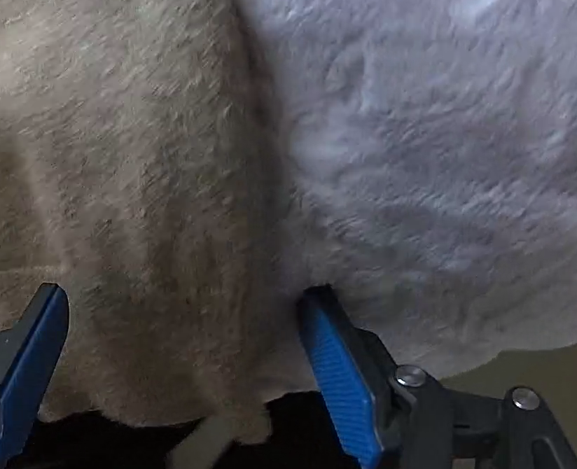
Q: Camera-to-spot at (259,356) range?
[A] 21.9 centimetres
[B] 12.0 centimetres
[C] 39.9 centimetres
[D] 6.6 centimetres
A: B
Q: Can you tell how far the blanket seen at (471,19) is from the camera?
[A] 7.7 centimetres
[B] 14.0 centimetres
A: A
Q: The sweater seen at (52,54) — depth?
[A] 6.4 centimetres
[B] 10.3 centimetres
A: B
